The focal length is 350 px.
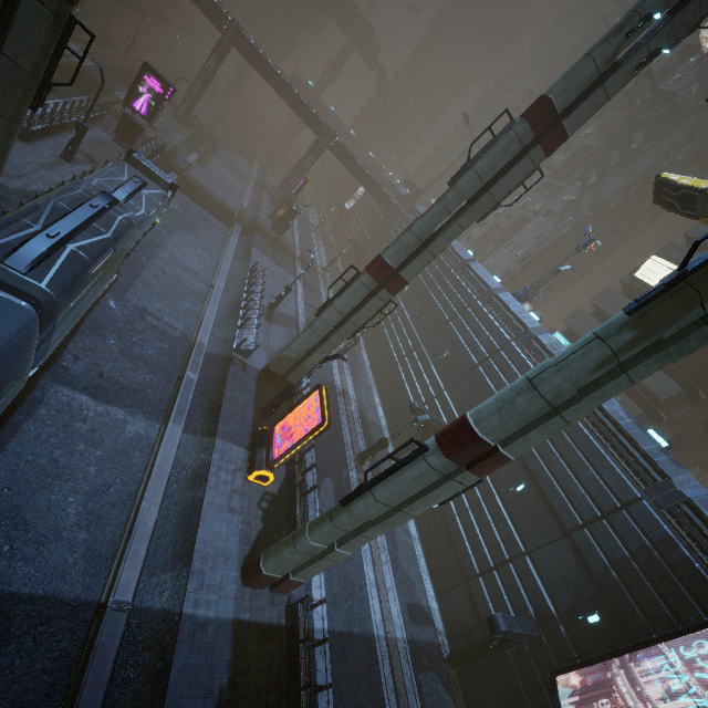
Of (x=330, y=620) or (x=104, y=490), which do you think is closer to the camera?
(x=104, y=490)

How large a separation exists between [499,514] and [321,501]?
10048 millimetres

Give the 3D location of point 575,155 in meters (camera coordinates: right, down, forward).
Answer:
(32.42, -29.03, 51.75)

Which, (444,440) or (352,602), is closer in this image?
(444,440)

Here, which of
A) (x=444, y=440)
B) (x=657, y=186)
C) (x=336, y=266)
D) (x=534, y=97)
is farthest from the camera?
(x=534, y=97)

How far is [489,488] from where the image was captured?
21000 mm

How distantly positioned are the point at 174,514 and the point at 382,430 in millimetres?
17797

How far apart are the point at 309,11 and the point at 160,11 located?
139ft

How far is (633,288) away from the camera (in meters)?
32.8

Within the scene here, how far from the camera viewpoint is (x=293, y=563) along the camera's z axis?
12.2m

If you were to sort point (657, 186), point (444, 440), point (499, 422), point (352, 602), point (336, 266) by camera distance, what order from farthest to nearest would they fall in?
point (336, 266), point (657, 186), point (352, 602), point (444, 440), point (499, 422)

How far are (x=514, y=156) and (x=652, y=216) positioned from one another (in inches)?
1962

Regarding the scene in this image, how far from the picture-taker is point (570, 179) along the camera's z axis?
169 feet

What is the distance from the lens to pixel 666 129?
41969mm

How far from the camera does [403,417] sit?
2922cm

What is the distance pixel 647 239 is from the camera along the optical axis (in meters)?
71.3

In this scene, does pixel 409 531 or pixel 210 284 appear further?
pixel 210 284

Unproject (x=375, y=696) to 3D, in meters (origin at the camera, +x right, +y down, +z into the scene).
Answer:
(0.84, 13.28, 13.73)

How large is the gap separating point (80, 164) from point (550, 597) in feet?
116

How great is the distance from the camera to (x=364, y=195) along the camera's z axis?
207 ft

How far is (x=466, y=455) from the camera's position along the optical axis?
9531 mm

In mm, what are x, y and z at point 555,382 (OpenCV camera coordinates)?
(4745, 663, 8320)

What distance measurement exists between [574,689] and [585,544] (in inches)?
217
